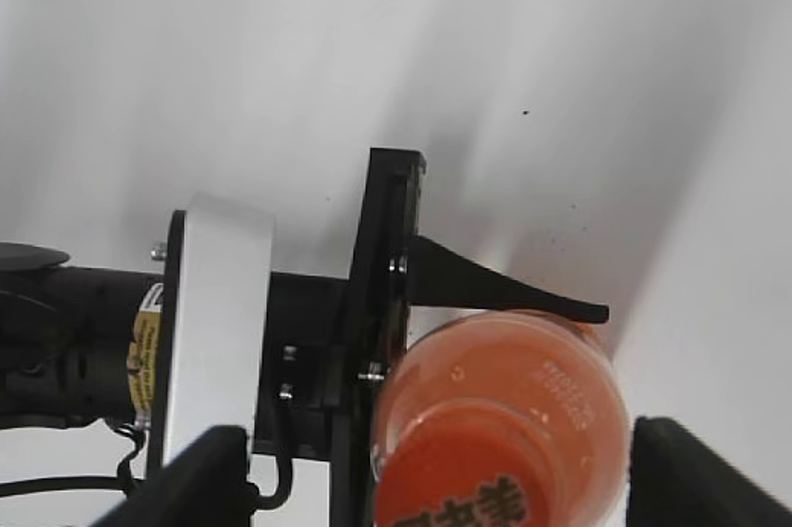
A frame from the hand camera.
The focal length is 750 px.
<question>Looking at the label, would the bottle have to come closer to the camera or go farther from it to end up there?
A) farther
B) closer</question>
<answer>A</answer>
<question>Relative to the orange cap at (463, 501), is the label farther from or closer to the camera?
A) closer
B) farther</question>
<answer>B</answer>
<question>In the photo, is the bottle further right or further left than the label?
A) left
B) right</question>
<answer>B</answer>
<question>In the image, should the orange cap at (463, 501) move up or down to reach the label?
A) down
B) up</question>
<answer>B</answer>
<question>Tell me whether the orange cap at (463, 501) is left or right of the label in the image.
A) right
B) left</question>
<answer>A</answer>
